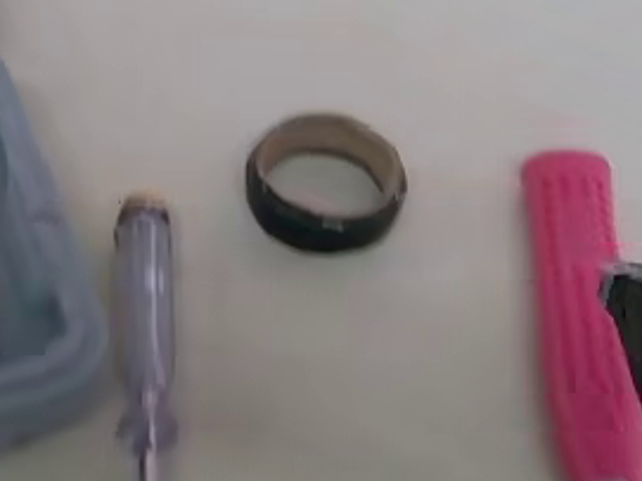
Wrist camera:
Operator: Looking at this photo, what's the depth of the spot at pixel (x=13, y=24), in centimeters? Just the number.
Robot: 28.1
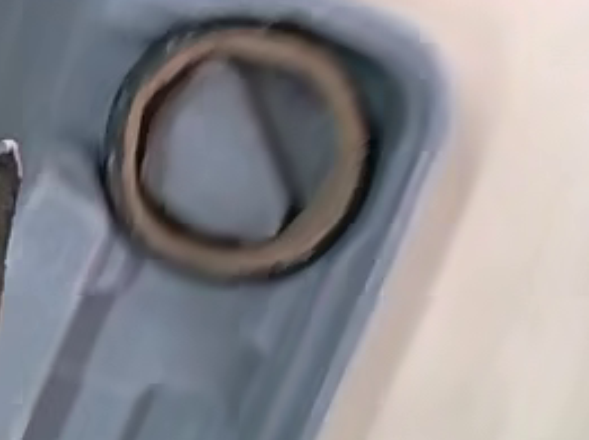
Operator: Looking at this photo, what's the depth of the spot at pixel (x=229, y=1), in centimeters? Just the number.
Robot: 13.6
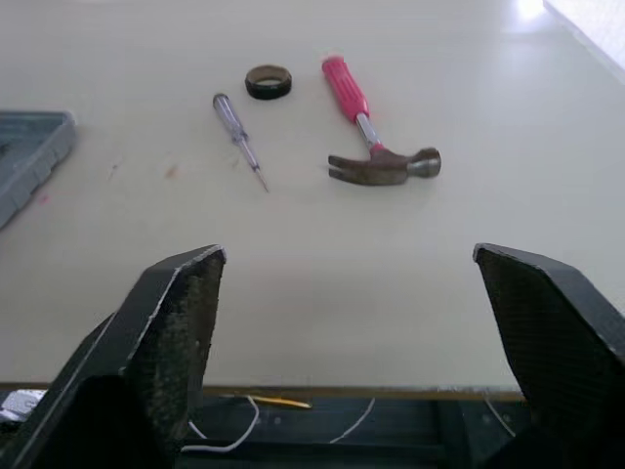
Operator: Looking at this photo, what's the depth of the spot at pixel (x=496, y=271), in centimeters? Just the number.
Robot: 9.1
